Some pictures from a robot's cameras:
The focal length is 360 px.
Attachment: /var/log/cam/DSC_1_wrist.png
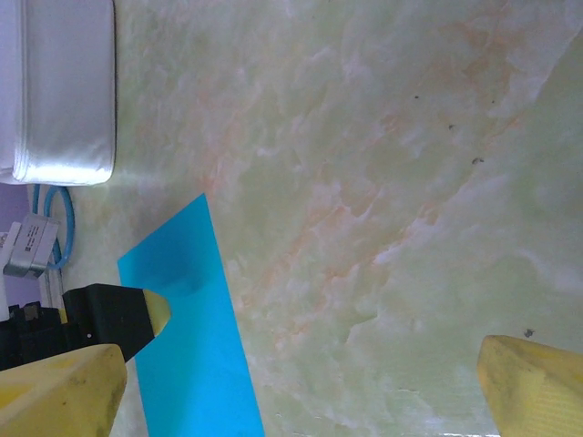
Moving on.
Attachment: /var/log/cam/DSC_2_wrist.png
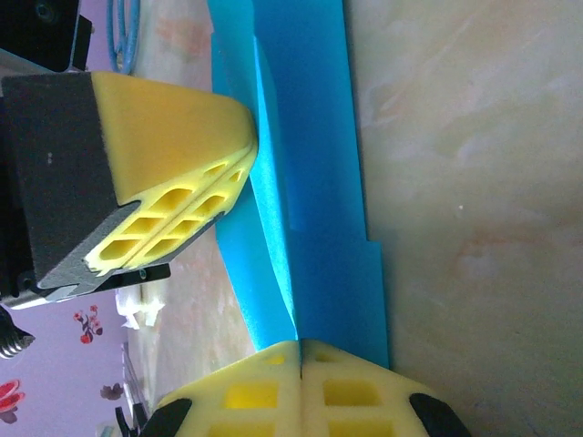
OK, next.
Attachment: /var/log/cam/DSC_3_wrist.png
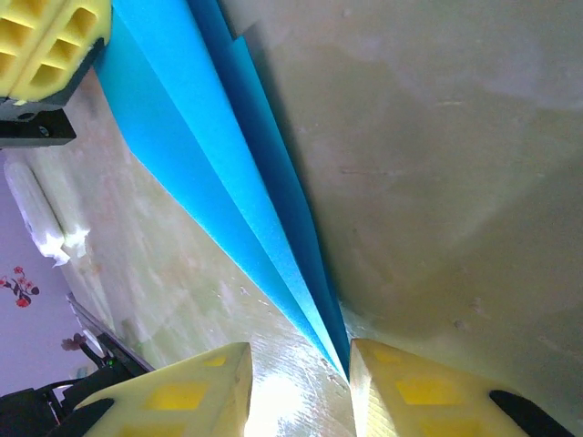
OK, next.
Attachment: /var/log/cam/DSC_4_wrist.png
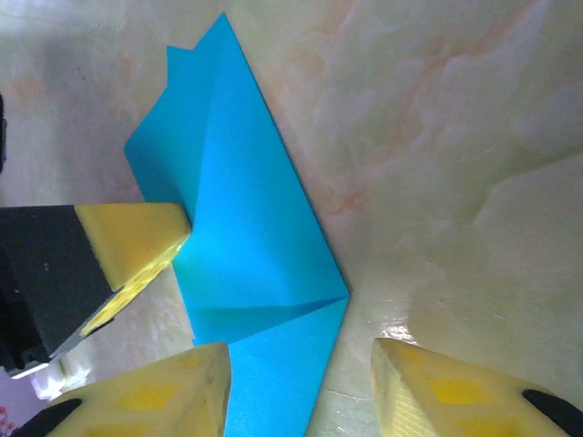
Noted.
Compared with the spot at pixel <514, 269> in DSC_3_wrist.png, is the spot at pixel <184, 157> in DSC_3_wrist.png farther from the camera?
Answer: yes
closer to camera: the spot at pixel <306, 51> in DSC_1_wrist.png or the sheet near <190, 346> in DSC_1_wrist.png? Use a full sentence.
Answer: Of the two, the spot at pixel <306, 51> in DSC_1_wrist.png and the sheet near <190, 346> in DSC_1_wrist.png, the one nearest the camera is the spot at pixel <306, 51> in DSC_1_wrist.png.
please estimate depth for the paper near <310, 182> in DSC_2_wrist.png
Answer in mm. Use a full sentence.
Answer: Relative to the camera, the paper near <310, 182> in DSC_2_wrist.png sits at a depth of 95 mm.
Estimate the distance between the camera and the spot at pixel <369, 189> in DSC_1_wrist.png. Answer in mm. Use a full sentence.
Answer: The camera sees the spot at pixel <369, 189> in DSC_1_wrist.png at a depth of 185 mm.
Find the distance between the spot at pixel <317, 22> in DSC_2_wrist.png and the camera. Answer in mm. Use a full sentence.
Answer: The range from the camera to the spot at pixel <317, 22> in DSC_2_wrist.png is 92 mm.
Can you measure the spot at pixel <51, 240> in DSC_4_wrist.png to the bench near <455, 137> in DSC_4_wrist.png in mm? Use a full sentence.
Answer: distance from the spot at pixel <51, 240> in DSC_4_wrist.png to the bench near <455, 137> in DSC_4_wrist.png is roughly 137 mm
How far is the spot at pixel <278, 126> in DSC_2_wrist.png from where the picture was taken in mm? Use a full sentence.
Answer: From where the picture was taken, the spot at pixel <278, 126> in DSC_2_wrist.png is about 97 mm away.
